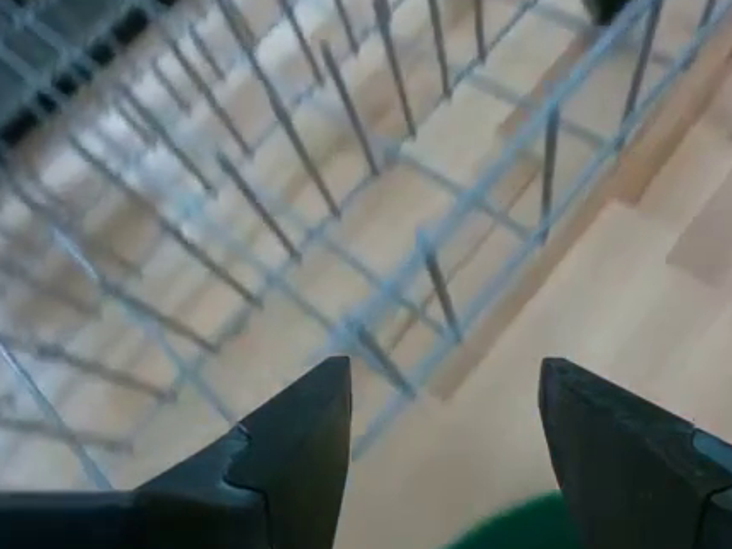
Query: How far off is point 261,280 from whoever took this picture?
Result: 34.9 cm
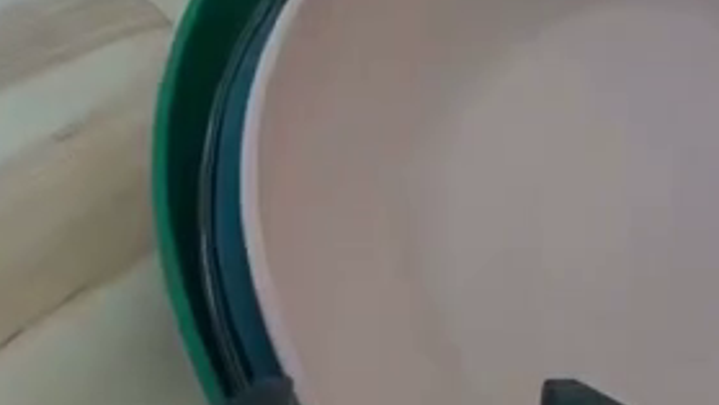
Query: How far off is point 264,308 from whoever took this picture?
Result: 12.9 cm
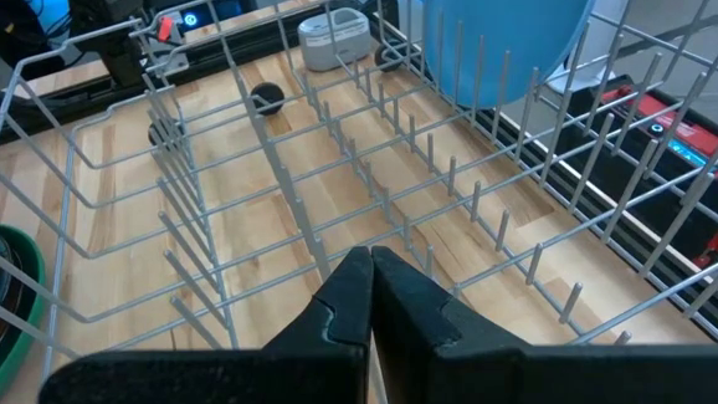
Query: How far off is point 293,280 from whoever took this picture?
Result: 35.2 cm
